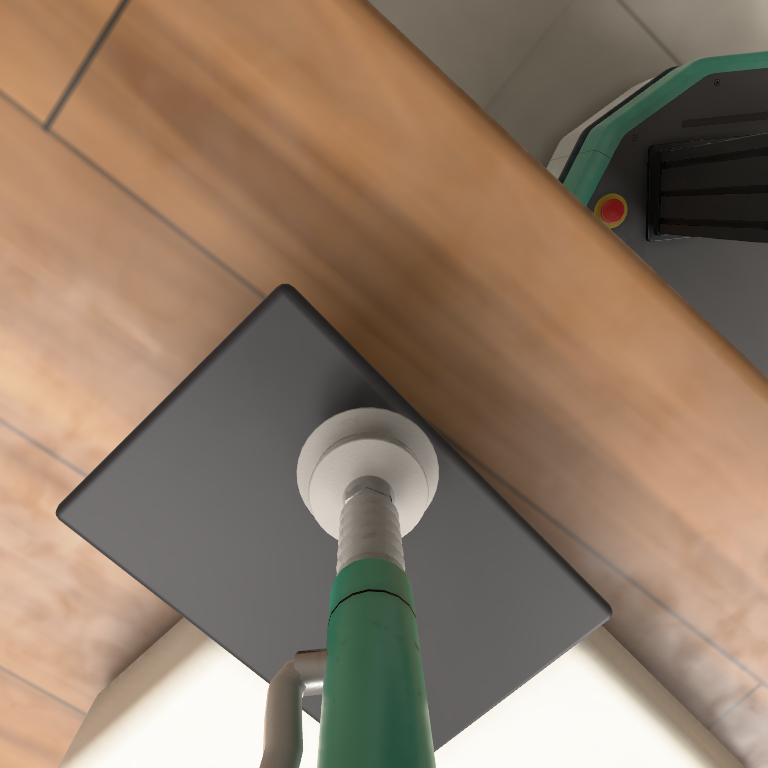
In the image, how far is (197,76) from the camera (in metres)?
0.233

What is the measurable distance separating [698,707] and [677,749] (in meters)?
0.085

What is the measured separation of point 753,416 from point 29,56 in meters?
0.347

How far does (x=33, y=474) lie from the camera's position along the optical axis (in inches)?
10.93

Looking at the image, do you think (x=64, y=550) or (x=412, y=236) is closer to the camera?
(x=412, y=236)

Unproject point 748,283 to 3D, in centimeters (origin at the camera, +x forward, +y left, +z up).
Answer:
(88.6, -54.2, 15.0)

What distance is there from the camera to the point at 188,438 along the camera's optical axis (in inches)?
8.01

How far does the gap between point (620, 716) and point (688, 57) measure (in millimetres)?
1124

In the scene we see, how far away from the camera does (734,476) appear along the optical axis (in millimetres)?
292

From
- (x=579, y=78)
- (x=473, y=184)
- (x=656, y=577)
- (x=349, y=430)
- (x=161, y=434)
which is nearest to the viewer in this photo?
(x=349, y=430)

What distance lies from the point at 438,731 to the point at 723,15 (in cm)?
121.4

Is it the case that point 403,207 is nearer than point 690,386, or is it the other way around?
point 403,207

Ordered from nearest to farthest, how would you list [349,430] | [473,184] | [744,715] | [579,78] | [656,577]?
1. [349,430]
2. [473,184]
3. [656,577]
4. [744,715]
5. [579,78]

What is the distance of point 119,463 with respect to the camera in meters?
0.205

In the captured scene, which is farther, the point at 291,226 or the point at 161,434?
the point at 291,226

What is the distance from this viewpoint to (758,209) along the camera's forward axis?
2.053 feet

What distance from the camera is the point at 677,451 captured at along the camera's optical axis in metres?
0.287

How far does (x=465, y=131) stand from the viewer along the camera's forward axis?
24.2cm

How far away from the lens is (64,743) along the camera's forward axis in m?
0.323

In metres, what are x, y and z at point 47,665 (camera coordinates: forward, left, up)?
(0.308, 0.174, -0.146)

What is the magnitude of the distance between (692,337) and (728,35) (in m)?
1.041

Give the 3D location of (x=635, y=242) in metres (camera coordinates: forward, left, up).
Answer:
(0.862, -0.364, 0.205)

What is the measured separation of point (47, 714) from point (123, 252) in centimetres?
25.0
